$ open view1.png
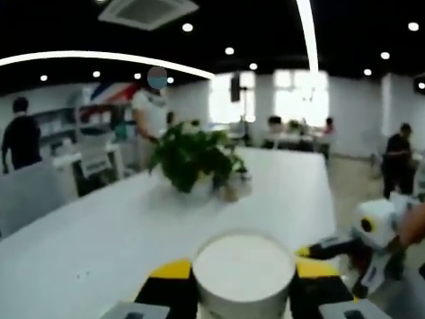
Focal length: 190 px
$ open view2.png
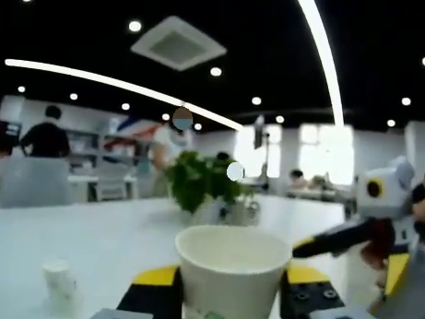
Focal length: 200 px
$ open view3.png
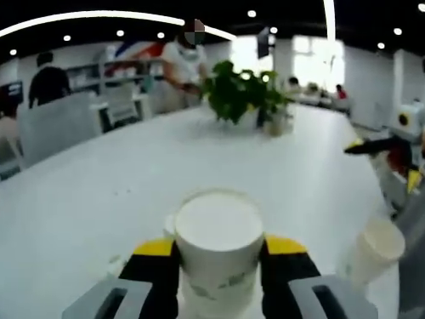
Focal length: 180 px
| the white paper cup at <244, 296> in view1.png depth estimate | 65 millimeters |
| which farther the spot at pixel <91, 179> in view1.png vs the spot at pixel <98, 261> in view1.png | the spot at pixel <91, 179> in view1.png |
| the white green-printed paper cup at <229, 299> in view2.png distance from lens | 70 millimeters |
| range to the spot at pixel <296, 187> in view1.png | 907 millimeters |
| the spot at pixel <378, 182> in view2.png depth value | 179 millimeters |
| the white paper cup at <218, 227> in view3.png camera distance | 93 millimeters |
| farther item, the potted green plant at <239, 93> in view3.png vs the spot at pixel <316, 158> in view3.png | the potted green plant at <239, 93> in view3.png |
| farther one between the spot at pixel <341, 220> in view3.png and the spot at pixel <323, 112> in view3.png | the spot at pixel <323, 112> in view3.png |
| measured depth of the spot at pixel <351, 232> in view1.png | 232 millimeters |
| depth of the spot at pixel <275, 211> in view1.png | 684 millimeters |
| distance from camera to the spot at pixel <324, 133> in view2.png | 4879 millimeters |
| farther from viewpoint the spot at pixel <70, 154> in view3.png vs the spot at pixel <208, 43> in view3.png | the spot at pixel <208, 43> in view3.png |
